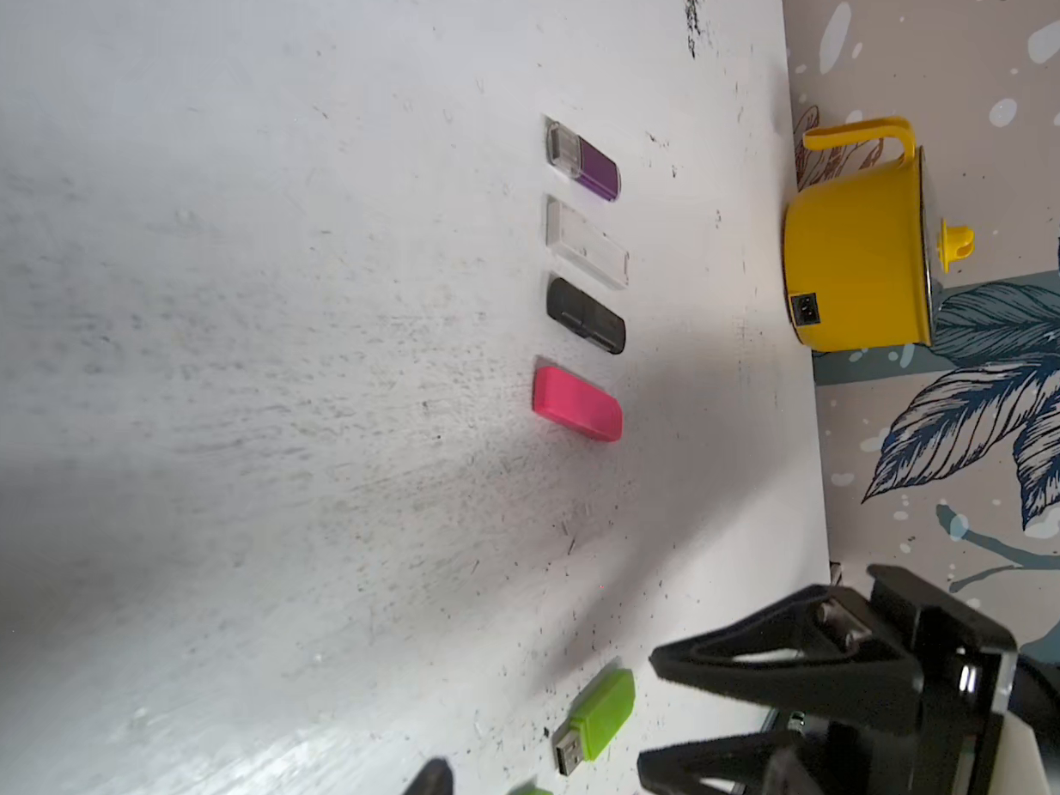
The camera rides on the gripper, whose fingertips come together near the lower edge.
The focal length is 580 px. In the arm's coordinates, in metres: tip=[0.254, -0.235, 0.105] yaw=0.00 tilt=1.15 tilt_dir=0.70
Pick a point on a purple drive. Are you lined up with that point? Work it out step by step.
Purple drive: at (579, 160)
Spot straight below the gripper: (285, 707)
Offset right in the picture ≈ 0.103 m
Offset up in the picture ≈ 0.192 m
Picture right, in the arm's axes = (cos(yaw), sin(yaw)) = (cos(0.00), sin(0.00)) = (1.000, 0.000)
Picture up, in the arm's axes = (-sin(yaw), cos(yaw)) = (0.000, 1.000)
Move = offset right · picture right + offset up · picture up = 0.103 · (1.000, 0.000) + 0.192 · (0.000, 1.000) = (0.103, 0.192) m
New position = tip + move = (0.254, -0.235) + (0.103, 0.192) = (0.357, -0.043) m
Distance to move = √(0.103² + 0.192²) = 0.218 m
Lined up (within 0.02 m)? 0.218 ≥ 0.02, so no
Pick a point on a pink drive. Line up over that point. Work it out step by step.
Pink drive: at (568, 400)
Spot straight below the gripper: (285, 707)
Offset right in the picture ≈ 0.101 m
Offset up in the picture ≈ 0.092 m
Picture right, in the arm's axes = (cos(yaw), sin(yaw)) = (cos(0.00), sin(0.00)) = (1.000, 0.000)
Picture up, in the arm's axes = (-sin(yaw), cos(yaw)) = (0.000, 1.000)
Move = offset right · picture right + offset up · picture up = 0.101 · (1.000, 0.000) + 0.092 · (0.000, 1.000) = (0.101, 0.092) m
New position = tip + move = (0.254, -0.235) + (0.101, 0.092) = (0.355, -0.143) m
Distance to move = √(0.101² + 0.092²) = 0.137 m
Already lined up (within 0.02 m)? 0.137 ≥ 0.02, so no
